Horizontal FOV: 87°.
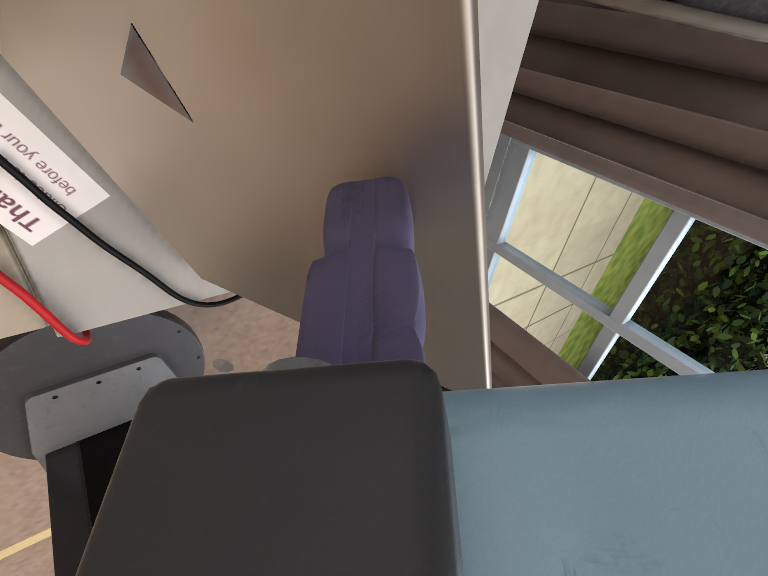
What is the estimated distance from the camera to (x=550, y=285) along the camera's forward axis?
1516mm

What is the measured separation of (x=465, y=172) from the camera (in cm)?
9.7

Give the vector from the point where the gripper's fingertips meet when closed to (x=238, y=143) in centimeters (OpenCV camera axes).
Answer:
(-4.8, -2.5, 2.4)

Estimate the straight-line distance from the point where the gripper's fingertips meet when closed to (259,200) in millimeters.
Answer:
68

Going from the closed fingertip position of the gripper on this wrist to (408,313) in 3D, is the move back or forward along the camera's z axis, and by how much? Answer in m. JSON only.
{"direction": "back", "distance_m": 0.034}

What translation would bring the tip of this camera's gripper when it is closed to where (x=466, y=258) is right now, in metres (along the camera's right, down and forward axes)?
(0.028, 0.016, 0.006)

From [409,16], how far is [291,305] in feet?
0.630

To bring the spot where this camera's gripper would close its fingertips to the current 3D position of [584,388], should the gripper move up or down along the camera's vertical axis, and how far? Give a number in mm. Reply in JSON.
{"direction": "down", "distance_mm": 39}

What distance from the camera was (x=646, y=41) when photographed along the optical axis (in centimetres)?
82.9

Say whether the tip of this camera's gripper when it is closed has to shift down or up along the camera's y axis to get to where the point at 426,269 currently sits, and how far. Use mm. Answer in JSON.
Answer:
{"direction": "down", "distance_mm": 19}

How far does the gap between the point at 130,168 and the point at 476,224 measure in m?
0.196

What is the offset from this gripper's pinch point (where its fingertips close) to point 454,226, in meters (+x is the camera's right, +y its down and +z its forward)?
(0.023, 0.008, -0.002)

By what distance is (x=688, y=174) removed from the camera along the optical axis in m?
0.826

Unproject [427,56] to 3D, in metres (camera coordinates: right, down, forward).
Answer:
(0.009, -0.046, 0.080)

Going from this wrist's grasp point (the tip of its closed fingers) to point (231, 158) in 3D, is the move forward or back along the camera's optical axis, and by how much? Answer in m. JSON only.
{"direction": "forward", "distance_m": 0.034}

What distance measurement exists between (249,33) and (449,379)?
0.164m

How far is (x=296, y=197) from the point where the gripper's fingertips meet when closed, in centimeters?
4.3

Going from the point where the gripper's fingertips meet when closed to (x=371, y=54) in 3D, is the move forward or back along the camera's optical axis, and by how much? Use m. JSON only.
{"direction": "back", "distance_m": 0.030}

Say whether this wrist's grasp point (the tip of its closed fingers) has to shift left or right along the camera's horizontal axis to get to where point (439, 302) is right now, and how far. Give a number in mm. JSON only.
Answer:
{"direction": "right", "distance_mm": 24}

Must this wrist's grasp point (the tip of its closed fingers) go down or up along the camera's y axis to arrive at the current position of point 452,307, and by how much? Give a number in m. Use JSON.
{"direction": "down", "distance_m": 0.032}
